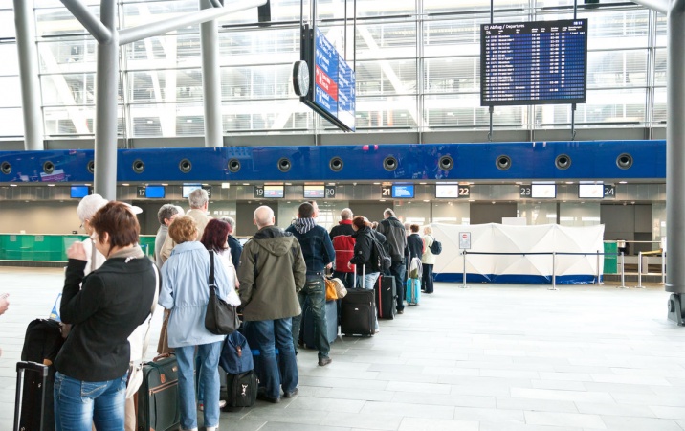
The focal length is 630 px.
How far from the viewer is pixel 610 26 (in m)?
21.9

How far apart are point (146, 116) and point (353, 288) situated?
18165mm

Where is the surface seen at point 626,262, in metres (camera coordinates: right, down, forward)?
(9.05, 1.51, 20.19)

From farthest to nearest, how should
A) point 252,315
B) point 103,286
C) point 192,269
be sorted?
point 252,315, point 192,269, point 103,286

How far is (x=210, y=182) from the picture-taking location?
1761 cm

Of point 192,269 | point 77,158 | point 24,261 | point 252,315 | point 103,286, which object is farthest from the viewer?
point 24,261

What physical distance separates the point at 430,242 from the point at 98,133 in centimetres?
813

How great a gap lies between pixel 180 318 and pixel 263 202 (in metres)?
20.5

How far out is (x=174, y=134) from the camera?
81.3 ft

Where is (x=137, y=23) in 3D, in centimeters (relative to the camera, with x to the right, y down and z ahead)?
(-813, -760, 2508)

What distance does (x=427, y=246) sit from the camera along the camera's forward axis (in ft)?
49.6

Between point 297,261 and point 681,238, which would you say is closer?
point 297,261

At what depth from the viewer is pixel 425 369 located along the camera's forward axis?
23.4 feet

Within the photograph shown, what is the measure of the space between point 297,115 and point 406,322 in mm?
14549

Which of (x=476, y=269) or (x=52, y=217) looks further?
(x=52, y=217)

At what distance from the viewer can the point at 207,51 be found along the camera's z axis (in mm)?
21016

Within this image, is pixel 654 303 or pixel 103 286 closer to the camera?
pixel 103 286

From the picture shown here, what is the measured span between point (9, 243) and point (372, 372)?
68.5 feet

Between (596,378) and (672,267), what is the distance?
505 centimetres

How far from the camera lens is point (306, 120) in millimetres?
23875

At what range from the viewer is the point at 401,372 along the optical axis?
6980 millimetres

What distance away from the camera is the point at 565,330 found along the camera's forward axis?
989 cm

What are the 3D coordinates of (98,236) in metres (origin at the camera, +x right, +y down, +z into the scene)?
(-1.23, 0.10, 3.19)
